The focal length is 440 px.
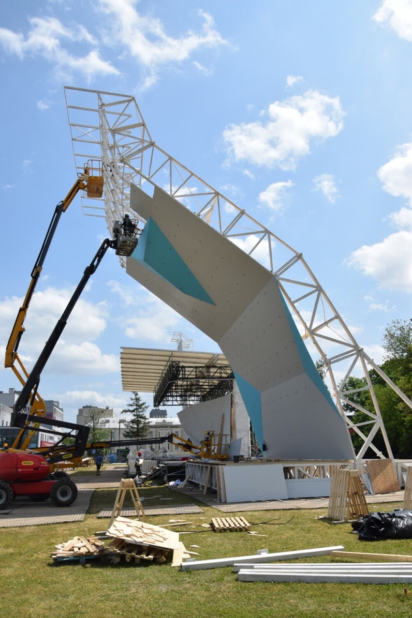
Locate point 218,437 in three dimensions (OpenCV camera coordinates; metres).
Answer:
(0.97, 10.04, 34.66)

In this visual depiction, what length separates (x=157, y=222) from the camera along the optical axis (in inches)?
748

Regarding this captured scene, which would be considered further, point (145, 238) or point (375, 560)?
point (145, 238)

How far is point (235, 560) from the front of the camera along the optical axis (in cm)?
720

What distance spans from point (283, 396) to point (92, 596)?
14.5m

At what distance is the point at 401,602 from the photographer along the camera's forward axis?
199 inches

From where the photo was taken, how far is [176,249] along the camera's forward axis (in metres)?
19.4

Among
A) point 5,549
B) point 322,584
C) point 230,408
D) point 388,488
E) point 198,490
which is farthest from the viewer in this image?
point 230,408

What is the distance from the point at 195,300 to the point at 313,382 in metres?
7.10

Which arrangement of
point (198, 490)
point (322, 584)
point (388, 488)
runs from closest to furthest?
point (322, 584), point (388, 488), point (198, 490)

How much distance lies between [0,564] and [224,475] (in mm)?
9599

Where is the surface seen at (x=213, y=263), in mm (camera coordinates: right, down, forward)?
(318, -1928, 18766)

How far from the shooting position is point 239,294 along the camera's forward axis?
1911 cm

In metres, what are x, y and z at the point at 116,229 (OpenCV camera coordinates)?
(-3.76, -3.34, 18.66)

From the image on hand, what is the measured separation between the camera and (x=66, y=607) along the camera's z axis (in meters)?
5.60

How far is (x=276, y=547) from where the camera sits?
8.41 meters

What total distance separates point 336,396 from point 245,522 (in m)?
8.60

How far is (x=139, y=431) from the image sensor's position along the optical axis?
7344 centimetres

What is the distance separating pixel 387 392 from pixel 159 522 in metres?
44.4

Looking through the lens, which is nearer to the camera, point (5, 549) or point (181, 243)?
point (5, 549)

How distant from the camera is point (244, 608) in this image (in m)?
5.21

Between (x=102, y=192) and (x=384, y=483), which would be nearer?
(x=384, y=483)

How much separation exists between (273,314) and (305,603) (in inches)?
523
